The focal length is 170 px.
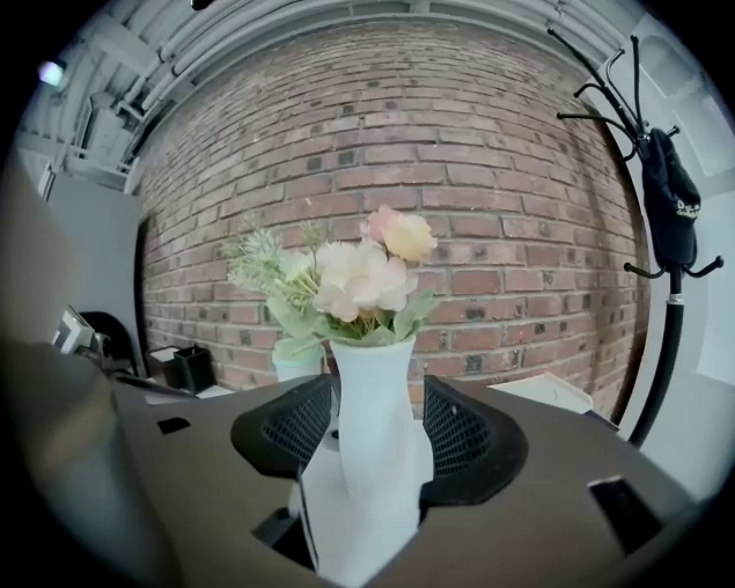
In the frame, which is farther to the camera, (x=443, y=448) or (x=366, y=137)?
(x=366, y=137)

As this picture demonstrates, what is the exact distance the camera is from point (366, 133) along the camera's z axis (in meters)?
0.335

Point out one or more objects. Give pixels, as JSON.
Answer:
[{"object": "vase", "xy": [370, 427]}, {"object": "coat stand", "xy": [669, 230]}, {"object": "flowers", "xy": [358, 277]}]

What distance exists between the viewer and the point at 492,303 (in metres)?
0.317

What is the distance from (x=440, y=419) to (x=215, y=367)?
644 millimetres

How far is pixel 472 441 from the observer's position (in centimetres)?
4.9

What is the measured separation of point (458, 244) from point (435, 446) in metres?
0.342

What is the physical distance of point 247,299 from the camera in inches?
15.51

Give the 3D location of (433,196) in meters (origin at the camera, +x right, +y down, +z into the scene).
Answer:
(0.137, -0.205, 0.324)

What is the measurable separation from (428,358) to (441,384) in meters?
0.288

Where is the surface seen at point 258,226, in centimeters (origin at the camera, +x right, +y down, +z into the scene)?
(-27.2, -16.8, 38.2)

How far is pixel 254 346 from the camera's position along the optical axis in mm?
397

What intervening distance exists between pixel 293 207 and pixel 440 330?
1.387 feet

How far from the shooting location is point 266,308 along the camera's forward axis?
386 mm

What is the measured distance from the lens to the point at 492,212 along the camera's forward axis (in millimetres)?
307

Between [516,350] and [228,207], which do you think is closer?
[516,350]

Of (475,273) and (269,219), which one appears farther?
(269,219)

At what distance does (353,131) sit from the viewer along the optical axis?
0.338m
